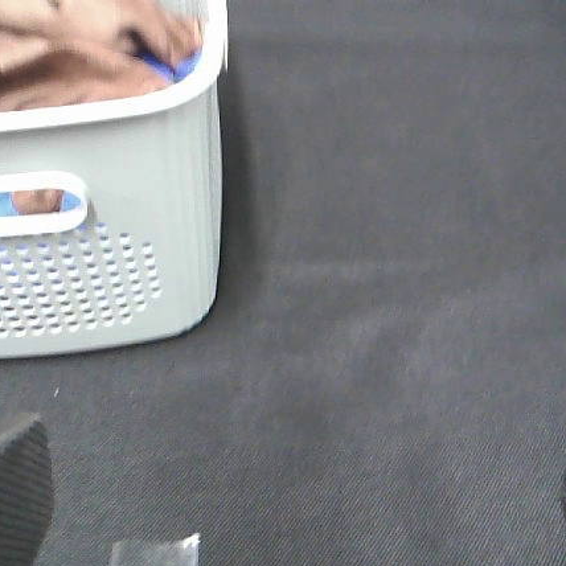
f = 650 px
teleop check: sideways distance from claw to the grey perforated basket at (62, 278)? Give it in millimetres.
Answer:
left 132
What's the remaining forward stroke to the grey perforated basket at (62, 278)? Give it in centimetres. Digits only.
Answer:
23.6
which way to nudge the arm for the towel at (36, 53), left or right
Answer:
left
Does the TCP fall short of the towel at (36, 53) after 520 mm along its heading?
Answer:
no
